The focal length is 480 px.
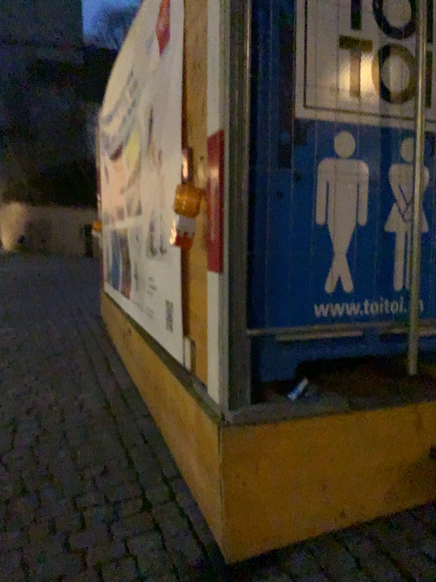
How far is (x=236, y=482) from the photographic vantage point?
1.75 m

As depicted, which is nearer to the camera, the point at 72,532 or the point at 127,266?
the point at 72,532

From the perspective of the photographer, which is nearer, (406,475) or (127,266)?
(406,475)

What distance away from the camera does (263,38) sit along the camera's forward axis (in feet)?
5.81

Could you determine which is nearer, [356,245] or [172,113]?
[356,245]

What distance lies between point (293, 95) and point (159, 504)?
1.78m

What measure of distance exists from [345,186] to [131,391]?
2262mm

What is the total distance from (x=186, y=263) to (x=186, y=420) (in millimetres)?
705

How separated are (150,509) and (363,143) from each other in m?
1.78

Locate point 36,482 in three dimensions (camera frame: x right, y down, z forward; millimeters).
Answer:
(-879, 959, 2357)

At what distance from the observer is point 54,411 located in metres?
3.21

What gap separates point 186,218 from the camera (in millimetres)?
1984

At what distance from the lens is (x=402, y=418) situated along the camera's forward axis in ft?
6.45

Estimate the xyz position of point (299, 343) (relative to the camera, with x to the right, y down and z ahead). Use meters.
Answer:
(0.34, 0.24, 1.98)

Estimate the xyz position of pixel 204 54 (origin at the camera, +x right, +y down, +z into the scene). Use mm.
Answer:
(-52, -943, 1989)

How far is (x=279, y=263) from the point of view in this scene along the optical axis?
1.88 meters

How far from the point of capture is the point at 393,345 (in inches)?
82.4

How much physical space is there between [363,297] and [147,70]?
1.91m

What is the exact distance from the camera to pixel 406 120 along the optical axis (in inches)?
79.1

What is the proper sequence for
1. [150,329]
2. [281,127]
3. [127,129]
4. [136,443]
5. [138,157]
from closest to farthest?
[281,127] → [136,443] → [150,329] → [138,157] → [127,129]

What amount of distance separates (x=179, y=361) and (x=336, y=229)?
3.10 ft

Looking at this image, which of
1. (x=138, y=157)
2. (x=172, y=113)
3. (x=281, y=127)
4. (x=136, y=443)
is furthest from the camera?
(x=138, y=157)

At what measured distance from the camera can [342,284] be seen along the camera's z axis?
199 cm
